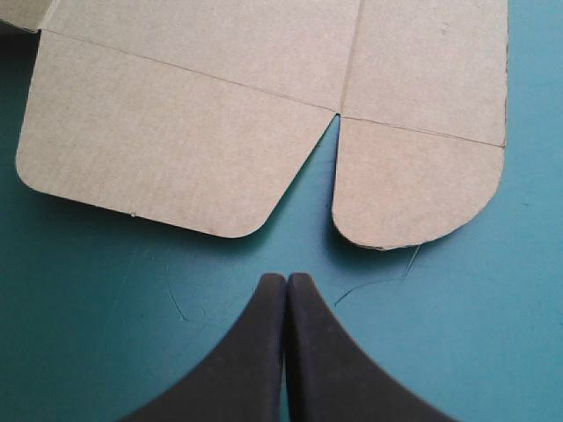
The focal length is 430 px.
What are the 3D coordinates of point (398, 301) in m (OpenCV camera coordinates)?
(0.060, 0.057, 0.222)

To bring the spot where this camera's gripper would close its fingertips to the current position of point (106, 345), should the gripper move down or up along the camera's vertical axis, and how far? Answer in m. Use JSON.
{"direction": "down", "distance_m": 0.043}

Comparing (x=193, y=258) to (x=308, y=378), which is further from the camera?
(x=193, y=258)

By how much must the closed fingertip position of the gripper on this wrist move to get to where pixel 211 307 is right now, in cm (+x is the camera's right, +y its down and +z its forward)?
(-3.6, 2.7, 9.7)

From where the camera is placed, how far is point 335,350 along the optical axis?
0.266 feet

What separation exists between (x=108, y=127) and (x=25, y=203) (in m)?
0.06

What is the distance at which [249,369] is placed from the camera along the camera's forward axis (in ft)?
0.24

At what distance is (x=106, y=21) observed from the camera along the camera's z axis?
27.4 cm

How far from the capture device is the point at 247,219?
22.8 cm

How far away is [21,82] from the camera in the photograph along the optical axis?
0.875 ft

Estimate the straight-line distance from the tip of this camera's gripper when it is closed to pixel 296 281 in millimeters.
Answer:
15

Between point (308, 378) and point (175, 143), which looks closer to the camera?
point (308, 378)

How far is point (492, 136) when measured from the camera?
255mm

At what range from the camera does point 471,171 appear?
0.24 meters

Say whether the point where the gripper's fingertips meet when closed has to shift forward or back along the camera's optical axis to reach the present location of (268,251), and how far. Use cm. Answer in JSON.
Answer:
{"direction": "forward", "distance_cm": 10.8}

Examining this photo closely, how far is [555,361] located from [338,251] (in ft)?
0.38

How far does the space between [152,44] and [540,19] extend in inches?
10.15

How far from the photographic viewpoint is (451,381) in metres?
0.21

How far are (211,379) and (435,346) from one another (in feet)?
0.57

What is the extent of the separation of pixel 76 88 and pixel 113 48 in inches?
1.35

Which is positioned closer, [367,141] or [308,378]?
[308,378]

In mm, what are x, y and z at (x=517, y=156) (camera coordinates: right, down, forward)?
(138, -20, 256)

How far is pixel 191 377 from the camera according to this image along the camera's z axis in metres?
0.07

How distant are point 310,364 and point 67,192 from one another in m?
0.19

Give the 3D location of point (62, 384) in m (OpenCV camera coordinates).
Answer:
(-0.101, 0.090, 0.204)
